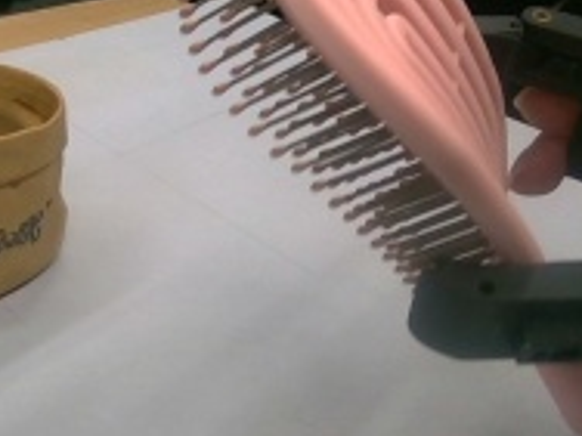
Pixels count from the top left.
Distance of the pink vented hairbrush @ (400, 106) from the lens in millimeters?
113 millimeters

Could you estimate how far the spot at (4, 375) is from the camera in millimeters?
246 millimeters

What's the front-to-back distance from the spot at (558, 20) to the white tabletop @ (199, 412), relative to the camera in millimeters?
67 millimeters

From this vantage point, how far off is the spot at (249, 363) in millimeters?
279 millimeters

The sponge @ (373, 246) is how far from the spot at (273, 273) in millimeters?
Can't see any sponge

